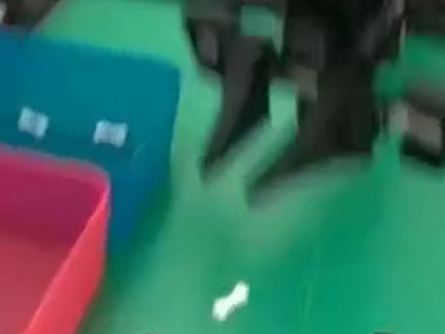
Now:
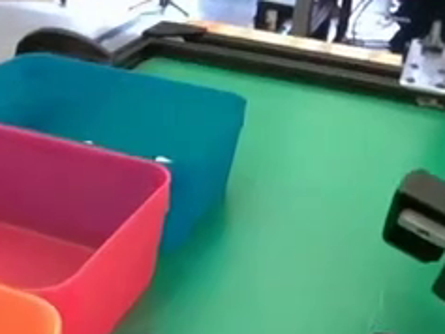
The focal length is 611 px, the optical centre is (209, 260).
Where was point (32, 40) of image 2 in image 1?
out of view
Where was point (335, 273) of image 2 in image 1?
[276, 247]
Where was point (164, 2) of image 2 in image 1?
out of view
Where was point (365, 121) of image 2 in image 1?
hidden
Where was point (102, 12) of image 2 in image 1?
out of view
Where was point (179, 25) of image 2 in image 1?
out of view
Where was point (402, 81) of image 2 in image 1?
out of view
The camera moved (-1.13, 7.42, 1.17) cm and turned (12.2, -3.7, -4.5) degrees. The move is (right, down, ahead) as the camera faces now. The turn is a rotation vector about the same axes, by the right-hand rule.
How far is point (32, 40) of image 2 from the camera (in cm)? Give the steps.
Same point in image 1: out of view, so can't triangulate
Depth ≈ 60.8 cm
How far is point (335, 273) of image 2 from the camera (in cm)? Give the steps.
Same point in image 1: (276, 247)
Lens distortion: small
Without the rotation = (276, 247) rotated by (-12.2, 3.7, 4.5) degrees = (314, 386)
Parallax in y = 386 − 273 = 113 px
Pixels from centre = 386 − 260 = 126 px
Depth = (focal length × move down − pixels from centre × move ahead) / parallax = (611 × 7.42 − 126 × 1.17) / 113 = (4533.62 − 147.42) / 113 = 4386.2 / 113 = 38.8 cm
